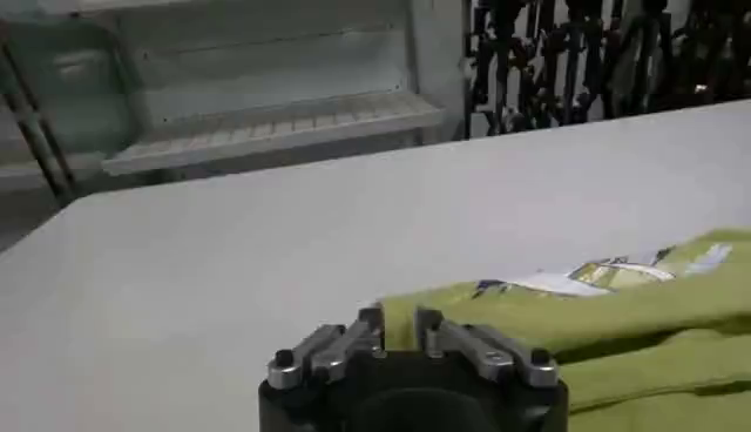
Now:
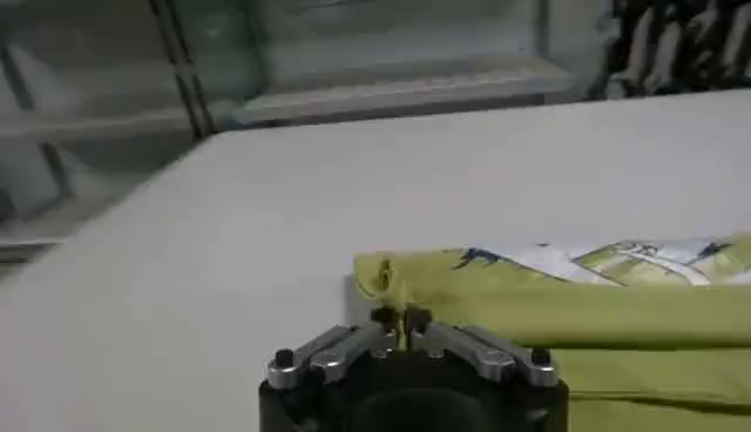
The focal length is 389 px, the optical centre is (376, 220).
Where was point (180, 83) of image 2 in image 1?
[26, 134]
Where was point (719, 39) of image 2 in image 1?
[551, 78]
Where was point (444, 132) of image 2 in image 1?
[327, 178]
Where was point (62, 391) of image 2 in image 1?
out of view
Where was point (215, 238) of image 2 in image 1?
[75, 328]
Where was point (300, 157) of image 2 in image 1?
[178, 218]
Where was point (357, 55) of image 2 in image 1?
[239, 97]
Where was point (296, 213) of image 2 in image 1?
[174, 284]
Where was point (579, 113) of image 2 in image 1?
[446, 152]
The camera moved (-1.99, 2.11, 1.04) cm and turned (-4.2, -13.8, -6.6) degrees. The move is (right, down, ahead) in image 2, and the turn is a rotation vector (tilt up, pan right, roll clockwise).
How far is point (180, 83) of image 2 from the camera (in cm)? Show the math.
Same point in image 1: (26, 134)
Lens distortion: small
Corrected for the turn = (26, 134) rotated by (4.2, 13.8, 6.6) degrees = (174, 90)
Disparity in y = 90 - 83 = 7 px, too small to triangulate
Depth by eye ~ 92.3 cm
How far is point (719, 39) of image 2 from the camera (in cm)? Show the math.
Same point in image 1: (551, 78)
Lens distortion: small
Corrected for the turn = (551, 78) rotated by (4.2, 13.8, 6.6) degrees = (710, 49)
Disparity in y = 49 - 39 = 10 px
Pixels from centre = 49 - 220 = -171 px
Depth = (focal length * move down - pixels from centre * move ahead) / disparity = (389 * 2.11 - (-171) * 1.04) / 10 = (820.79 - (-177.84)) / 10 = 998.63 / 10 = 99.9 cm
